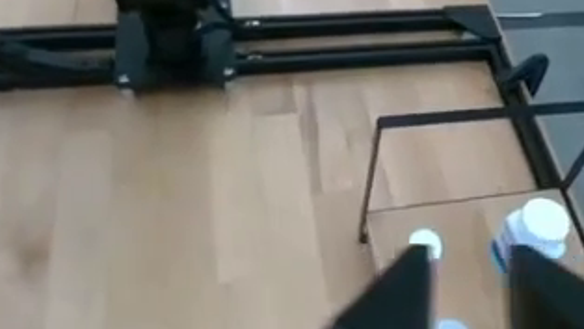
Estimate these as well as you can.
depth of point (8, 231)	23 inches
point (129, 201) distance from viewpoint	24 inches
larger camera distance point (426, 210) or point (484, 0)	point (484, 0)
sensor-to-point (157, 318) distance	21 inches
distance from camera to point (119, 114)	27 inches
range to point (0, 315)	22 inches
